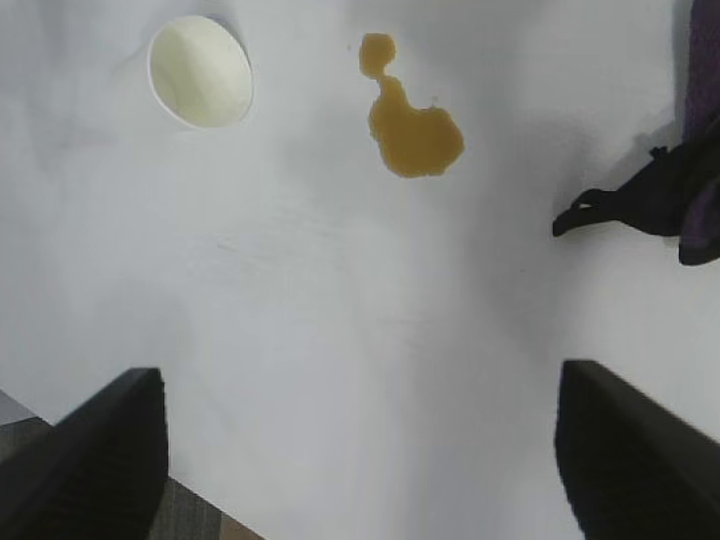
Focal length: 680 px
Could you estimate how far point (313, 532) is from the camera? about 41.9 cm
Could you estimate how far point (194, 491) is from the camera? about 48.2 cm
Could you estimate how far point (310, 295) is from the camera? about 40.9 cm
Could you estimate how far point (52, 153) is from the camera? about 55.9 cm
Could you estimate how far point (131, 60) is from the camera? about 45.0 cm
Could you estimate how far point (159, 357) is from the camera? about 49.4 cm
